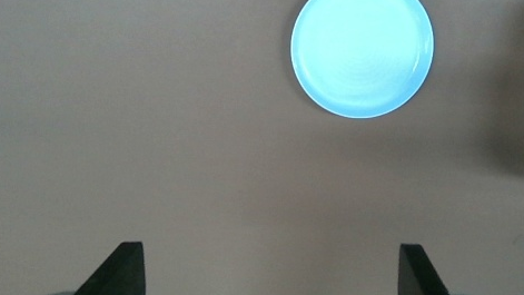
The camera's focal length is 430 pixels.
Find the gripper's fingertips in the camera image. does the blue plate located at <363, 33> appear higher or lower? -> higher
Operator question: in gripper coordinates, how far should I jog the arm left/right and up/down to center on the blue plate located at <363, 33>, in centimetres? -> 9.5 centimetres right / 12.0 centimetres up
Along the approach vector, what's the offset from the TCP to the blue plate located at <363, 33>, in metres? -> 0.417 metres
